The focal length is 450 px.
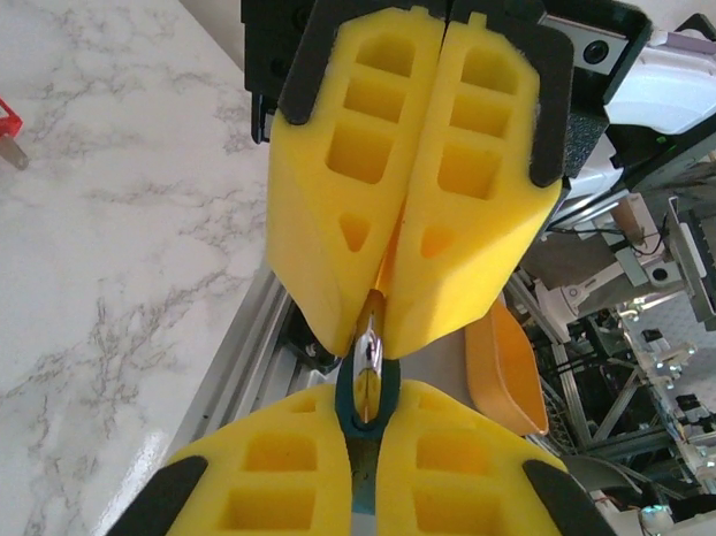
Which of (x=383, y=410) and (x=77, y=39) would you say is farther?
(x=77, y=39)

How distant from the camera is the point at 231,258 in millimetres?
451

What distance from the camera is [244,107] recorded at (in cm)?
60.8

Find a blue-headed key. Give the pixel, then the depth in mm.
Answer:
[363,430], 76 mm

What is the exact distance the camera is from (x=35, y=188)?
12.76 inches

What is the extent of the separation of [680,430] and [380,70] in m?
3.909

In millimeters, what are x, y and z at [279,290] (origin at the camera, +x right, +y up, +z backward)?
(-85, -24, -486)

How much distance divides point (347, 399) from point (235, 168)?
0.489m

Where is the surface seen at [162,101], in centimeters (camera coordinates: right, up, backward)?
(-20.9, 17.8, -48.1)

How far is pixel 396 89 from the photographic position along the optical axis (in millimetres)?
82

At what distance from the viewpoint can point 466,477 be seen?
0.061 meters

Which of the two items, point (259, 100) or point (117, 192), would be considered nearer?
point (259, 100)

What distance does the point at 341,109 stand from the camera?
7.9 cm

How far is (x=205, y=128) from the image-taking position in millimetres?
518

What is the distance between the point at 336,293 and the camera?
0.072 m

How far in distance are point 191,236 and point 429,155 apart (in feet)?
1.261

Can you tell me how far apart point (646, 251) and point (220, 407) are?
77.1cm

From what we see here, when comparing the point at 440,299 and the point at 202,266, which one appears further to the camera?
the point at 202,266
